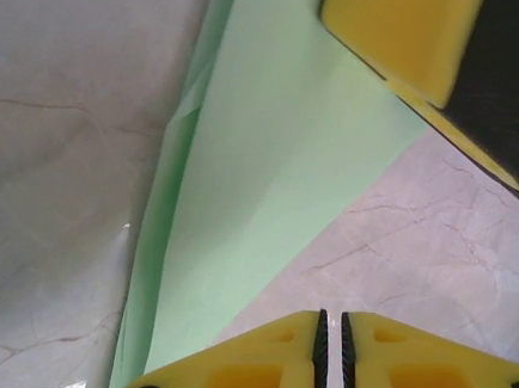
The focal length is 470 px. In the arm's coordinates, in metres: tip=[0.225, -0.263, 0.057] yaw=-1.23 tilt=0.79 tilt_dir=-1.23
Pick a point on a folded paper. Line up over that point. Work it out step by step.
Folded paper: at (278, 145)
Going straight down, the gripper lands at: (220, 248)
Gap right in the picture ≈ 0.020 m
Gap up in the picture ≈ 0.023 m
Picture right, in the arm's axes = (cos(yaw), sin(yaw)) = (cos(-1.23), sin(-1.23)) = (0.334, -0.942)
Picture up, in the arm's axes = (-sin(yaw), cos(yaw)) = (0.942, 0.334)
Move = gap right × picture right + gap up × picture up = 0.020 × (0.334, -0.942) + 0.023 × (0.942, 0.334) = (0.028, -0.011) m
New position = tip + move = (0.225, -0.263) + (0.028, -0.011) = (0.253, -0.274) m
Distance to move = √(0.028² + (-0.011)²) = 0.030 m
Already lined up (within 0.02 m)? 0.030 ≥ 0.02, so no
